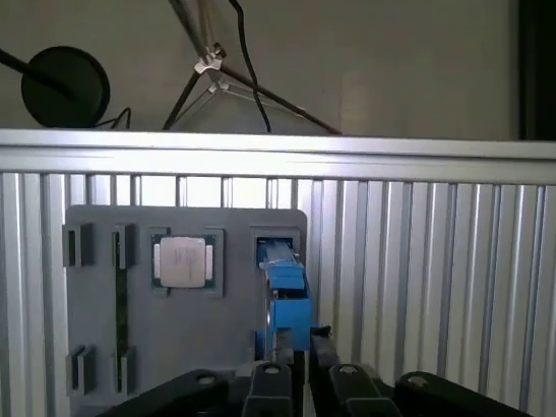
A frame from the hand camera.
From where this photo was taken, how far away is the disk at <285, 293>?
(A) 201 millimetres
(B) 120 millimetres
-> (A) 201 millimetres
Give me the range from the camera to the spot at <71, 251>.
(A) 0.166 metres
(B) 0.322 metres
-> (B) 0.322 metres
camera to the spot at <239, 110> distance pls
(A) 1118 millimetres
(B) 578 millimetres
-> (A) 1118 millimetres
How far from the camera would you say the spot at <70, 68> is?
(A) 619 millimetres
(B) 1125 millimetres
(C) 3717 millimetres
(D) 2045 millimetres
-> (B) 1125 millimetres
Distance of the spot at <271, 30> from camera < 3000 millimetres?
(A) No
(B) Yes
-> (B) Yes
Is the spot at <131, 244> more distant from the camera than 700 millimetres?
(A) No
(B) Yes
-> (A) No
